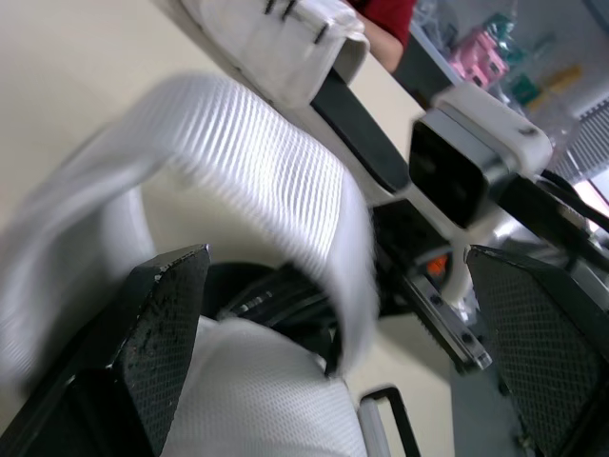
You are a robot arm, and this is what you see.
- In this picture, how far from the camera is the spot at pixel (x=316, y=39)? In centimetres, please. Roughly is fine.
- Maybe 27 centimetres.
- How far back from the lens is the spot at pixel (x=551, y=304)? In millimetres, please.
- It's about 66 millimetres away.
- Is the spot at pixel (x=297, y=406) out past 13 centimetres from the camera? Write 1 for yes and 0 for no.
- 0
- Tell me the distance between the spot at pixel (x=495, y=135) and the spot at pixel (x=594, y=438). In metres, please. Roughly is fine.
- Straight line: 0.11 metres.
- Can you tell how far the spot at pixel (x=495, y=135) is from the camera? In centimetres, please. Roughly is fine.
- Roughly 14 centimetres from the viewpoint.
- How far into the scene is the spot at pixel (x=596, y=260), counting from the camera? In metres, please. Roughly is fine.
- It's about 0.13 metres away.
